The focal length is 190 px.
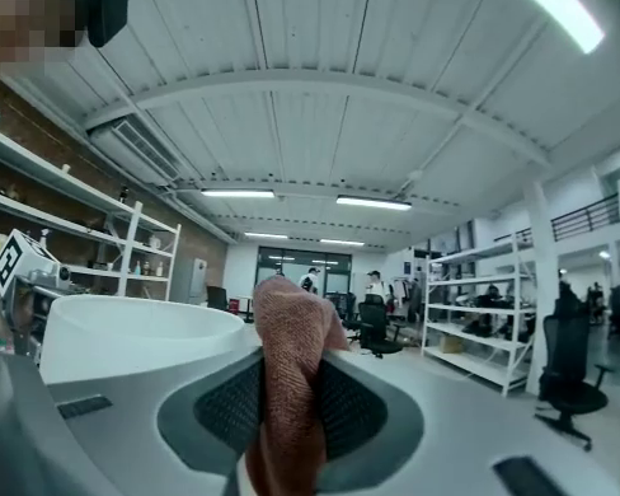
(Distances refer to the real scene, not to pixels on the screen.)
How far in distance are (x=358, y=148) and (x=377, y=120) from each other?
48.8 centimetres

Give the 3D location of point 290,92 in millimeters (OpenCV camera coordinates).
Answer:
(-159, -1474, 1531)

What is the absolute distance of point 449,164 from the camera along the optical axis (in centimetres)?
220.0

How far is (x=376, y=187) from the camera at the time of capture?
3.08 metres

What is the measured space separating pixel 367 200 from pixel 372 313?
1.68 metres

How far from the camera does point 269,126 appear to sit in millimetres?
1982

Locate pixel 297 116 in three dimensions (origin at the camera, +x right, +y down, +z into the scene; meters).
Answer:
(-0.107, -1.404, 1.826)

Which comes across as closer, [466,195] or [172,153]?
[172,153]

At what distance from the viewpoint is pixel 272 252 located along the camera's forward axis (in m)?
5.12

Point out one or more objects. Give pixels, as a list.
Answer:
- shade (140, 332)
- cloth (291, 406)

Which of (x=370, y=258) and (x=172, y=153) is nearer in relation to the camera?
(x=172, y=153)

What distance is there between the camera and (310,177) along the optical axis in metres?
2.98

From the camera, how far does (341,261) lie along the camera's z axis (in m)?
5.16

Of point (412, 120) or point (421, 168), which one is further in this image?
point (421, 168)

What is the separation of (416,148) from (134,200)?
4376mm

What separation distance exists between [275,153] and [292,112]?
747 mm

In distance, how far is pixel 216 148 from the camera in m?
2.33

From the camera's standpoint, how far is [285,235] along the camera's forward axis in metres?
5.09
